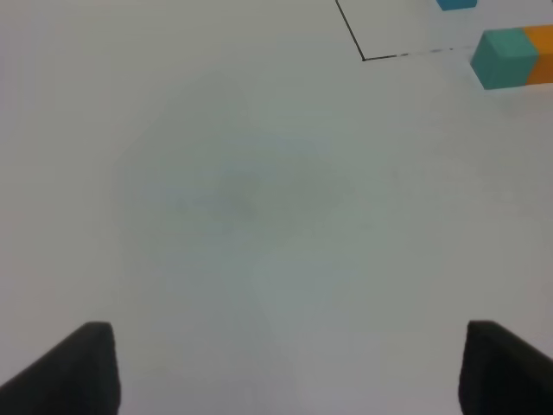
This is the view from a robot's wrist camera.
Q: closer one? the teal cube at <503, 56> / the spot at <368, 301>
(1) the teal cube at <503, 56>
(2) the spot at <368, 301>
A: 2
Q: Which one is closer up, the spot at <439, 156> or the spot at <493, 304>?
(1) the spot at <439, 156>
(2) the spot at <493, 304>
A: 2
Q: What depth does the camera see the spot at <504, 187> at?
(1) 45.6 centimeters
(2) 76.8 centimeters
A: 1
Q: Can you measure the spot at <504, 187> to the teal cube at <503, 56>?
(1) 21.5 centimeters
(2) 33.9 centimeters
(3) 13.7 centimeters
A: 3
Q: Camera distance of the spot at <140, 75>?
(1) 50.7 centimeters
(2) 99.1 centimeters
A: 1
